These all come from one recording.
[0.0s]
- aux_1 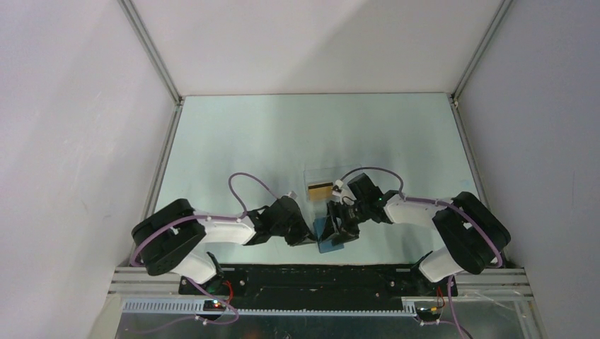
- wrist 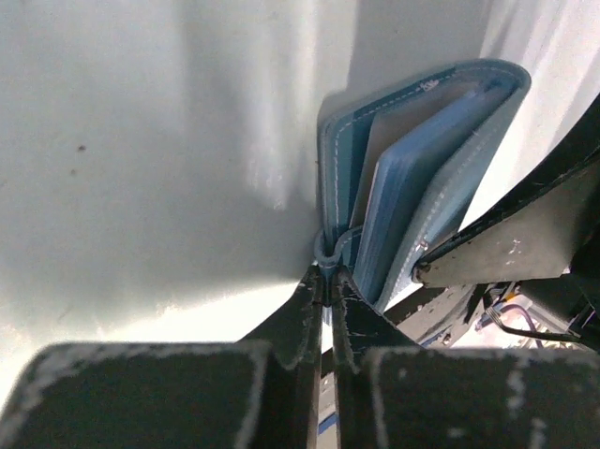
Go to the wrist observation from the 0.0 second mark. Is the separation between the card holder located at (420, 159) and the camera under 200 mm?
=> Yes
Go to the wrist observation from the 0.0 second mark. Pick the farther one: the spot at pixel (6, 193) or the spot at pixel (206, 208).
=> The spot at pixel (206, 208)
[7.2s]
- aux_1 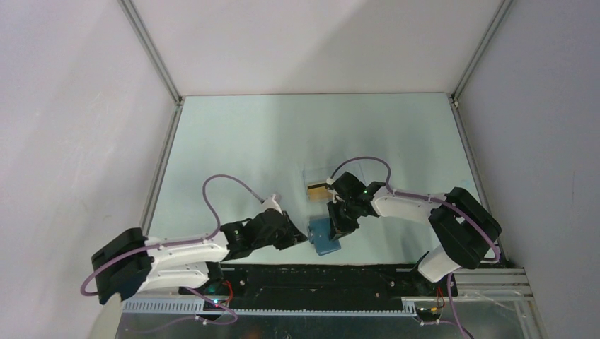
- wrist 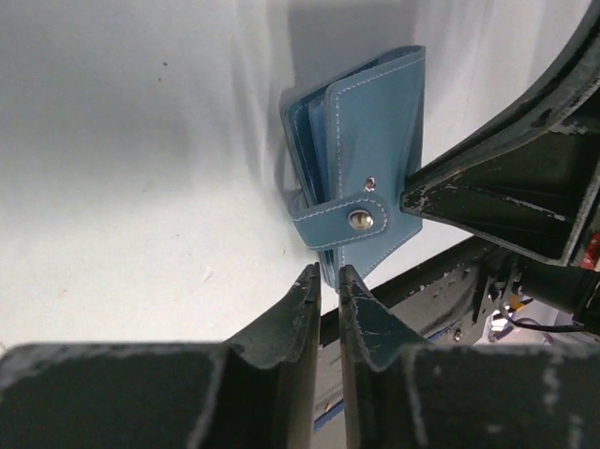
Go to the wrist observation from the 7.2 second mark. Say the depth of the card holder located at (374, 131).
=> 169 mm
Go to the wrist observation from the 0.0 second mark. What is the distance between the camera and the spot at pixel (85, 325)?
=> 97 mm
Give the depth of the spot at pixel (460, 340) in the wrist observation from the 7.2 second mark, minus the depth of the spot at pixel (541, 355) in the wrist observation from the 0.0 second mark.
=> 332 mm
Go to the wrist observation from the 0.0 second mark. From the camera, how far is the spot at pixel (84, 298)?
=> 93 mm
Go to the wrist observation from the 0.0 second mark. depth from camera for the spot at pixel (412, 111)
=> 129 mm
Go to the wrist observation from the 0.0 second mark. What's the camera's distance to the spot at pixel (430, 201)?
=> 129 mm
